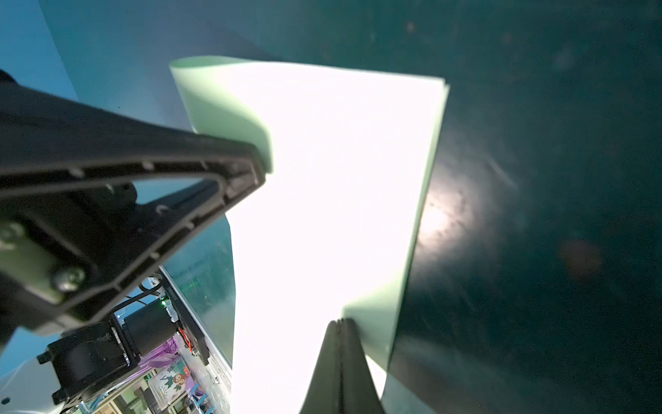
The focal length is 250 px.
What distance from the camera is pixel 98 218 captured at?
8.4 cm

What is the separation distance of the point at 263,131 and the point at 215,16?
38mm

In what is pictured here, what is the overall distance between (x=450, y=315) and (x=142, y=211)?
103 mm

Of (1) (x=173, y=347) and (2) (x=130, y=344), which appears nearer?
(2) (x=130, y=344)

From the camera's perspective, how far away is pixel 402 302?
7.1 cm

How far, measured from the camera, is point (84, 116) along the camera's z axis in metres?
0.068

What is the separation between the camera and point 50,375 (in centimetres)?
31.1

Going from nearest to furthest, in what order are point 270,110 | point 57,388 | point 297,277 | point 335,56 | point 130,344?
point 335,56 → point 270,110 → point 297,277 → point 57,388 → point 130,344

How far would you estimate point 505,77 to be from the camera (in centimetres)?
3.7

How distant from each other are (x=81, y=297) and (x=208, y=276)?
0.443 ft

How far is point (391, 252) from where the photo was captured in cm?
6.5

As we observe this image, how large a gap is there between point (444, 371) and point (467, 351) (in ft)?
0.039

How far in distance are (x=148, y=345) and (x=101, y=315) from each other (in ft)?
1.239

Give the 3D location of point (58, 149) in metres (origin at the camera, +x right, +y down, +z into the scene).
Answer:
(-0.067, -0.013, 0.063)

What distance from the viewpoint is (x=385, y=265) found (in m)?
0.068

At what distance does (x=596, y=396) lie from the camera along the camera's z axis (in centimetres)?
4.6

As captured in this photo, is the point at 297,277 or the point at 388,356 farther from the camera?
the point at 297,277

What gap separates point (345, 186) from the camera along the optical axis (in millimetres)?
68

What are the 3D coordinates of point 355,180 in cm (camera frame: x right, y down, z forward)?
(0.7, -0.7, 6.4)

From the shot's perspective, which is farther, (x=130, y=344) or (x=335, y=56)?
(x=130, y=344)

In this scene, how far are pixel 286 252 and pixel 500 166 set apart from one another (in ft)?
0.265

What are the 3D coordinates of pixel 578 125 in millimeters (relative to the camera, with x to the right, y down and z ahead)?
(35, -11, 34)

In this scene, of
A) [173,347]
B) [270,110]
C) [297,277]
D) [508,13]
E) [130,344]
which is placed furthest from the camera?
[173,347]
